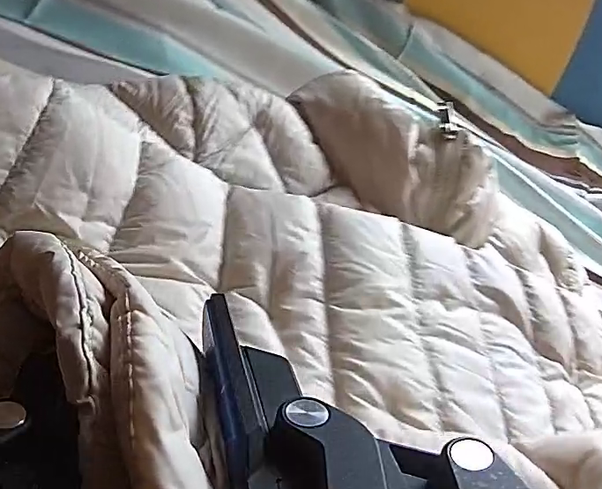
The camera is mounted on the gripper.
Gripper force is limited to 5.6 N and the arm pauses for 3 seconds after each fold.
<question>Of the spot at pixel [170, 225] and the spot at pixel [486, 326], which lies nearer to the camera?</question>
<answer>the spot at pixel [170, 225]</answer>
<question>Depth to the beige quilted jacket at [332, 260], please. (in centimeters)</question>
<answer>23.9 centimeters</answer>
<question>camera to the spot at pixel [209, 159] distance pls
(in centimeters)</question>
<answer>25.9 centimeters</answer>
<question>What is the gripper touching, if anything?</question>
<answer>The gripper appears to be touching the cream quilted fabric, with a fold of it between its jaws.</answer>
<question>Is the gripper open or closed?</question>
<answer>The gripper looks open, with dark parts on either side of a bunched fold of fabric.</answer>
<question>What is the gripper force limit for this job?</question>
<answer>The gripper force limit is 5.6 N.</answer>
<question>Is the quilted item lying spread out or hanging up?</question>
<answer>It is lying spread out on top of striped fabric.</answer>
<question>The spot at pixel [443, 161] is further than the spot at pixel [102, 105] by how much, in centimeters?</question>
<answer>8.0 centimeters</answer>
